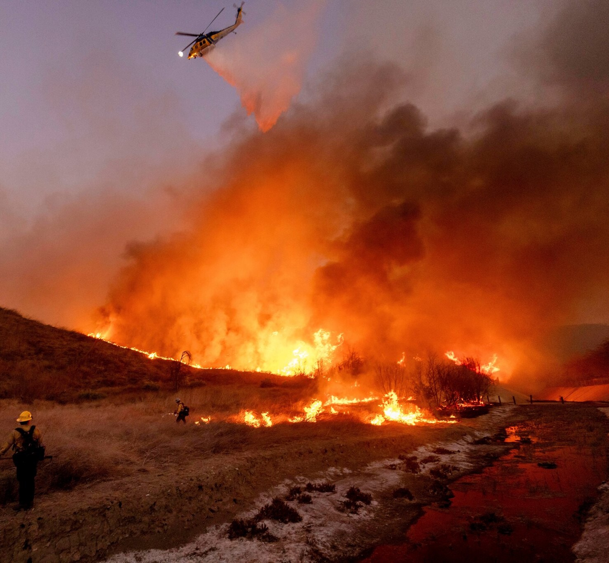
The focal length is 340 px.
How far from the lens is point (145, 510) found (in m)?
10.5

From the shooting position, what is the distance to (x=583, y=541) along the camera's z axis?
945 cm

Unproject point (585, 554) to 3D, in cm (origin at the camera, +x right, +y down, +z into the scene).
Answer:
(727, 707, 884)

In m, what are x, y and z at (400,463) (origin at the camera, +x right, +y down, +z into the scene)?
(4.96, 9.46, 17.73)

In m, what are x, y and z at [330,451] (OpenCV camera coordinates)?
(1.34, 8.85, 17.75)

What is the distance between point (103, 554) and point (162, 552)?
58.9 inches

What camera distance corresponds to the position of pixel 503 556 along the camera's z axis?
30.6 ft

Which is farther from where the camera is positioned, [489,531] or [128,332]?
[128,332]

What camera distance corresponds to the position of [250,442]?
58.9 feet

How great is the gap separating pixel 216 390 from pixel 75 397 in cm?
1506

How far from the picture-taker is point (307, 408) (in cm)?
3241

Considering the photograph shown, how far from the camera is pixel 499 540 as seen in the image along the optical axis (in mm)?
10094

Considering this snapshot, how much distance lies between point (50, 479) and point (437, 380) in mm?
47104

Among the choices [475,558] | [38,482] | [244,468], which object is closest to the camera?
[475,558]

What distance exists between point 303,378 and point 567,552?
47.8 meters

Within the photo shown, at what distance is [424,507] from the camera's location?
12.8 metres

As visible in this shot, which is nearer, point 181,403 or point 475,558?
point 475,558

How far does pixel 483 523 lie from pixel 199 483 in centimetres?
966

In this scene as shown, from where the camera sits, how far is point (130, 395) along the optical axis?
3550 cm

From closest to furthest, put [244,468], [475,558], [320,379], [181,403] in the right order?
[475,558], [244,468], [181,403], [320,379]

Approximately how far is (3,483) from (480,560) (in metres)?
14.3

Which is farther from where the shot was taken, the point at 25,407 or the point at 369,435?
the point at 25,407

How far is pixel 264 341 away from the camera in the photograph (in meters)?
71.4
